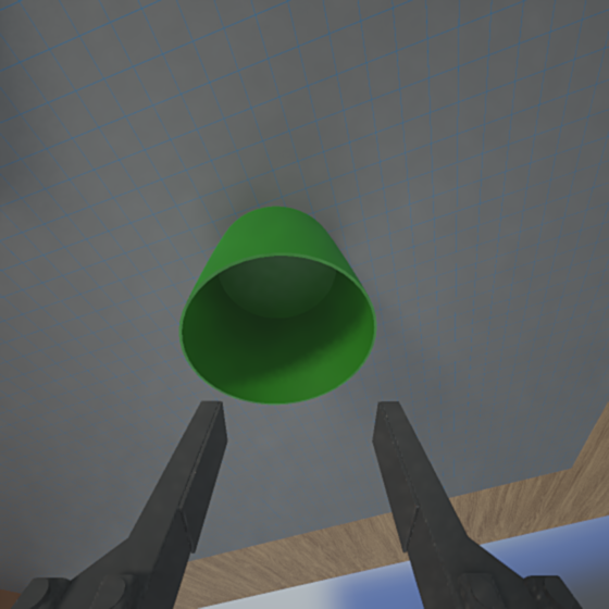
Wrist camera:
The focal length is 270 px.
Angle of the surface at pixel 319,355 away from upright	1 deg
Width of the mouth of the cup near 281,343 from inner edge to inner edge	96 millimeters
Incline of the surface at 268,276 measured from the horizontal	0 deg
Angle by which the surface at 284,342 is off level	88 deg
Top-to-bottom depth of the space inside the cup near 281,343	84 millimeters
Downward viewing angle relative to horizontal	56 deg
